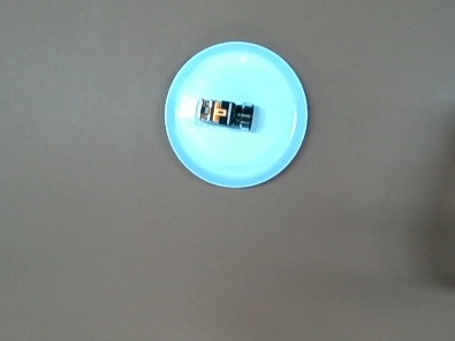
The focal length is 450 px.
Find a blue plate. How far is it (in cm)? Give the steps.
Pixel: (241, 73)
Edges: (236, 42), (236, 187)
Apparent size = 187 − 42 = 145 px
Physical size ≈ 18.5 cm
Depth = focal length × physical size / apparent size = 450 × 18.5 / 145 = 57.4 cm
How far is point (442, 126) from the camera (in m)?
0.58
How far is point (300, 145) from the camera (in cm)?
59.5
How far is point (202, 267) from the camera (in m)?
0.63
